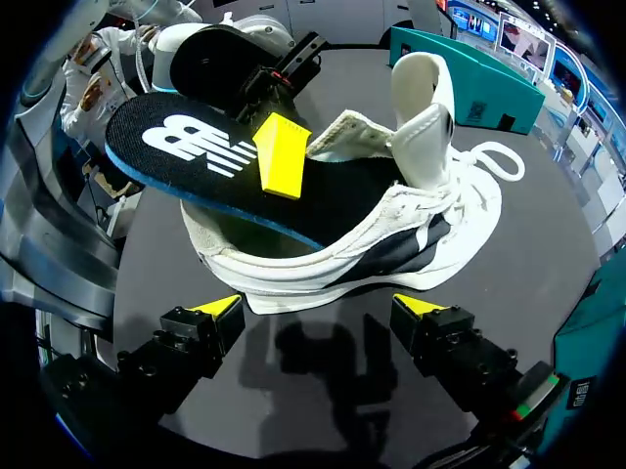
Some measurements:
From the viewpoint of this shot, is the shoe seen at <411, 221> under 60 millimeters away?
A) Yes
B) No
B) No
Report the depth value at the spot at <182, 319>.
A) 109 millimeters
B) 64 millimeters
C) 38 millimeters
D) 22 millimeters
B) 64 millimeters
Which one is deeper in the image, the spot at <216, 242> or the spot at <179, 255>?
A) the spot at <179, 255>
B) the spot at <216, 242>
A) the spot at <179, 255>
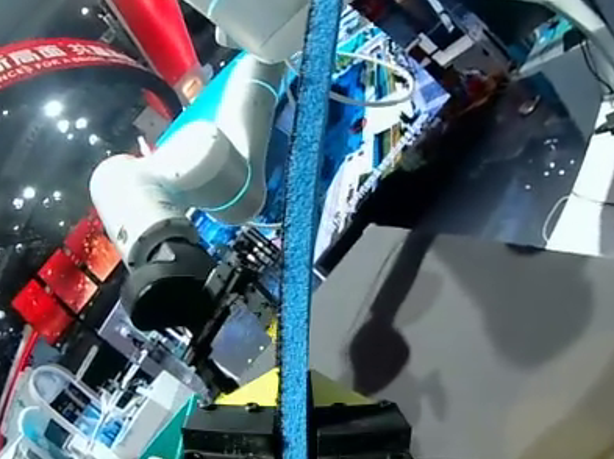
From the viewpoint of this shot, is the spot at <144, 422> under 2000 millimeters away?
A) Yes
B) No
B) No
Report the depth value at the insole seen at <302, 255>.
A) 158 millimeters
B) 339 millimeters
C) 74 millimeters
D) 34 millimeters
C) 74 millimeters
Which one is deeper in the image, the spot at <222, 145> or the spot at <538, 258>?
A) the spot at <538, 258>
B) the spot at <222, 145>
B) the spot at <222, 145>
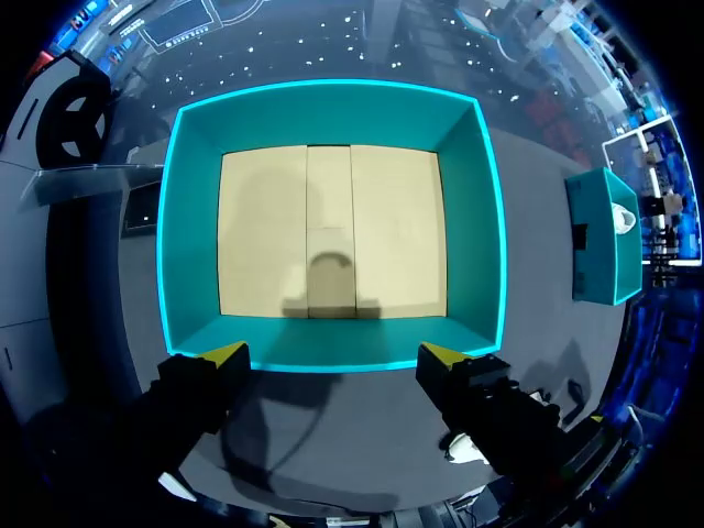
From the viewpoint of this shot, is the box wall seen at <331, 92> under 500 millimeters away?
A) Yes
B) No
A) Yes
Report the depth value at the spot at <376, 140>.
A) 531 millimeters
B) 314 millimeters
B) 314 millimeters
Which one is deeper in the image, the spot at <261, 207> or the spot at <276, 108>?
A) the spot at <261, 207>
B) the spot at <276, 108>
A) the spot at <261, 207>
